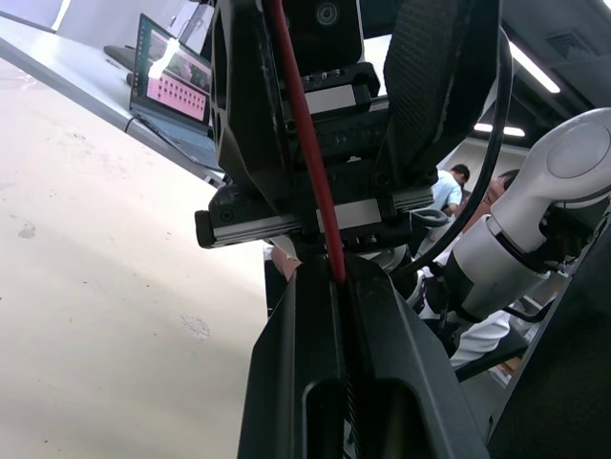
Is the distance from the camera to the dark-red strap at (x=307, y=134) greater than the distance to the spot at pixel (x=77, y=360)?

no

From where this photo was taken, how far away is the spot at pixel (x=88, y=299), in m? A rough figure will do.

0.27 meters

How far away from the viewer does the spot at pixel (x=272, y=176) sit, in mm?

82 millimeters

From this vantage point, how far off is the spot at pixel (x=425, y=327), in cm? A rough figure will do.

7 centimeters

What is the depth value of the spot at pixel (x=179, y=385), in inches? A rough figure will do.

10 inches

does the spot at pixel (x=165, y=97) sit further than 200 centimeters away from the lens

no

